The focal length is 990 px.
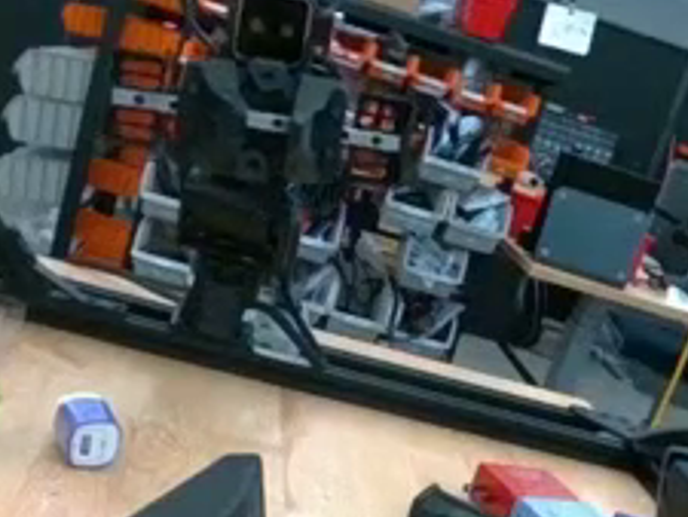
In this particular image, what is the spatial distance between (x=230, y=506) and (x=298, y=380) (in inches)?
25.60

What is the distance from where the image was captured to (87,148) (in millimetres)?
2515

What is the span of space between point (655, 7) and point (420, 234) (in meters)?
3.23

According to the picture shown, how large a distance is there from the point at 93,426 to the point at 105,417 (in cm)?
1.0

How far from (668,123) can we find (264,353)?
4.22m

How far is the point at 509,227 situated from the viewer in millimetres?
2249

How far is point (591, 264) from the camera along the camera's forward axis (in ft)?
7.30

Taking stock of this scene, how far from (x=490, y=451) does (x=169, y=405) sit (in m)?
0.24

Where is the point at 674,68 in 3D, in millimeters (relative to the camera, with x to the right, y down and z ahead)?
(1523, -869, 4587)

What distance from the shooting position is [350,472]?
2.018ft

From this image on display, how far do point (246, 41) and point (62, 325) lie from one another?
24.9 centimetres

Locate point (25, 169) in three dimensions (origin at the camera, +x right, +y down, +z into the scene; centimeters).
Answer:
(-84.6, -23.2, 266.1)

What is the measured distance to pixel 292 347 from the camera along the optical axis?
0.76 metres

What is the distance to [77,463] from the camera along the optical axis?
1.694 ft

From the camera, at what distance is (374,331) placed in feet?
7.50

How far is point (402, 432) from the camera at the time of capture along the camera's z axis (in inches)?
27.82

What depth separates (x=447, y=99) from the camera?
216.7 centimetres

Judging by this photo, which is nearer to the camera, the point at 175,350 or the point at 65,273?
the point at 175,350

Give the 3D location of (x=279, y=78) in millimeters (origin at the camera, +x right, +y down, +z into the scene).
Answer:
(-38, -106, 594)
